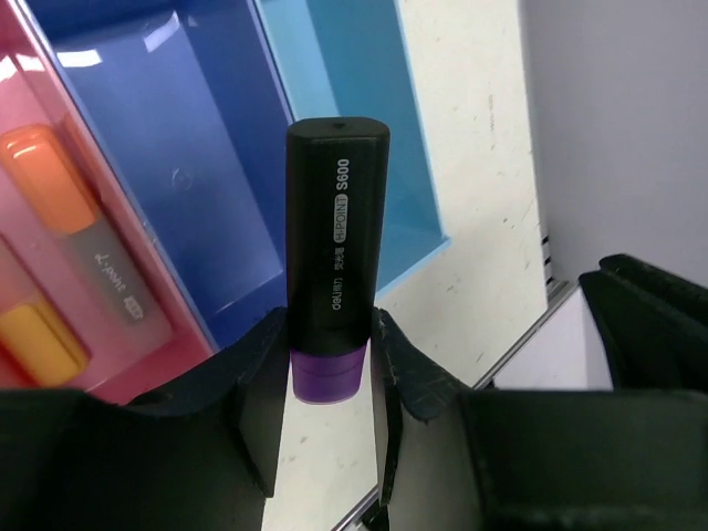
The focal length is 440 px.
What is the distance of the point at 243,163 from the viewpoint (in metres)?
0.241

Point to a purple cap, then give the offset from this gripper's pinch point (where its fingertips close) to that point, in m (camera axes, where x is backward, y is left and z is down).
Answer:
(328, 377), offset (0.005, 0.001, 0.019)

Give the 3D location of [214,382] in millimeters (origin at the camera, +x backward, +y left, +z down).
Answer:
(-83, 25, 22)

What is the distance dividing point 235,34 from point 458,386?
6.69 inches

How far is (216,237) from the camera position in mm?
247

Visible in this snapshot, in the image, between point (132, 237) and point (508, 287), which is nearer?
point (132, 237)

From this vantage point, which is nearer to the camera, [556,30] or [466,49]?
[466,49]

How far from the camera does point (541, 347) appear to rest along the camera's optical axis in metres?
0.526

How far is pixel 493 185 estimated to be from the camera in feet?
1.304

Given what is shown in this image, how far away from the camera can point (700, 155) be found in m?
0.376

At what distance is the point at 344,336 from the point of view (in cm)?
13.2

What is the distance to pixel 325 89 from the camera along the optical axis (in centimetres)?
26.6

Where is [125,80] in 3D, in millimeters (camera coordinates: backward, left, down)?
(-201, 103, -89)

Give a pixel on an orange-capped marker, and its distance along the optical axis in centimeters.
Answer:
(44, 166), 17.8 centimeters

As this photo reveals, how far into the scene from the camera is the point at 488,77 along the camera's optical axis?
36.1 centimetres

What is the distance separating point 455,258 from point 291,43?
0.736ft

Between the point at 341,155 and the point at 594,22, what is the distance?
404mm

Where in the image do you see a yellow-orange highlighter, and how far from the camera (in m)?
(39, 343), 0.190 m

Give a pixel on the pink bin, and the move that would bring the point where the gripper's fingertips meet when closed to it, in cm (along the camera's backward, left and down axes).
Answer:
(24, 254), offset (-4.3, 13.9, -2.3)

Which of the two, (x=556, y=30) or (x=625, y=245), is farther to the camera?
(x=625, y=245)

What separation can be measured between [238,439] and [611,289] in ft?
0.499
